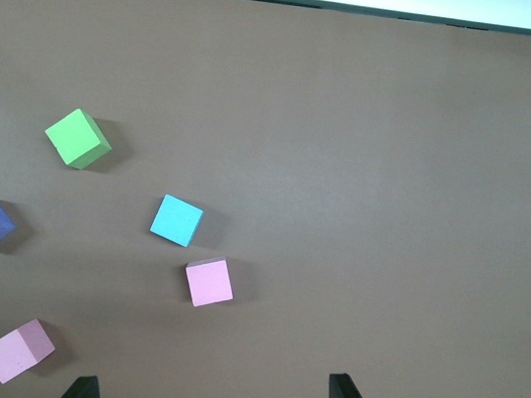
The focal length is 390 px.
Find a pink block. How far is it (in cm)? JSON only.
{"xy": [27, 346], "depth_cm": 57.4}
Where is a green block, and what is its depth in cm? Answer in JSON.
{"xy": [81, 144], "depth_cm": 56.0}
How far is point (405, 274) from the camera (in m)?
0.644
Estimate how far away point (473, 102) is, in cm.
63.5
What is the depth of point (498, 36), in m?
0.632
